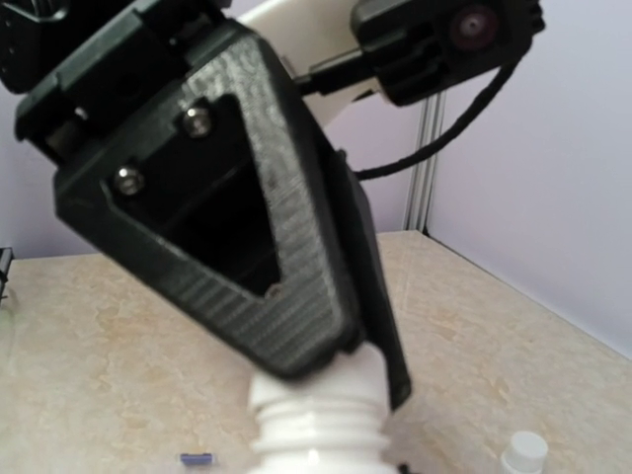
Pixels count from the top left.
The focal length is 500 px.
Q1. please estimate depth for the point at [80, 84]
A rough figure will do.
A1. 4 inches or so.

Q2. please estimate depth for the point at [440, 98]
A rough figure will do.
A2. 36 inches or so.

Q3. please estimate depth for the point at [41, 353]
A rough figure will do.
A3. 19 inches or so.

